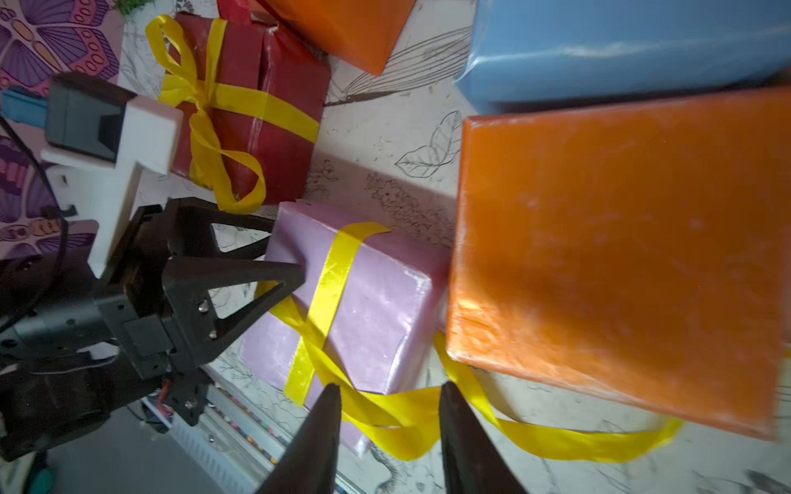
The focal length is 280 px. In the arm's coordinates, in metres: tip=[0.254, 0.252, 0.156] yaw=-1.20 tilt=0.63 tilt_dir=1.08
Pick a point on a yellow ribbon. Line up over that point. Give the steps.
Yellow ribbon: at (248, 101)
Where the gripper would land: (444, 335)
Offset right in the picture ≈ -0.160 m
Offset up in the picture ≈ 0.156 m
Picture right, in the arm's axes = (cos(yaw), sin(yaw)) = (cos(-1.20), sin(-1.20)) = (0.362, -0.932)
Picture up, in the arm's axes = (-sin(yaw), cos(yaw)) = (0.932, 0.362)
Move = offset right × picture right + offset up × picture up = -0.160 × (0.362, -0.932) + 0.156 × (0.932, 0.362) = (0.087, 0.206) m
Goal = tip + move = (0.254, 0.252) + (0.087, 0.206) = (0.341, 0.458) m
Length of the move = √(0.087² + 0.206²) = 0.224 m
Lined up to begin with (within 0.02 m)? 0.224 ≥ 0.02, so no
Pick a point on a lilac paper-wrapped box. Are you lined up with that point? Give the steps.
Lilac paper-wrapped box: at (380, 338)
Where the gripper would land: (444, 335)
Offset right in the picture ≈ -0.041 m
Offset up in the picture ≈ -0.008 m
Picture right, in the arm's axes = (cos(yaw), sin(yaw)) = (cos(-1.20), sin(-1.20)) = (0.362, -0.932)
Picture up, in the arm's axes = (-sin(yaw), cos(yaw)) = (0.932, 0.362)
Move = offset right × picture right + offset up × picture up = -0.041 × (0.362, -0.932) + (-0.008) × (0.932, 0.362) = (-0.022, 0.035) m
Goal = tip + move = (0.254, 0.252) + (-0.022, 0.035) = (0.232, 0.287) m
Length of the move = √((-0.022)² + 0.035²) = 0.041 m
Lined up (within 0.02 m)? 0.041 ≥ 0.02, so no
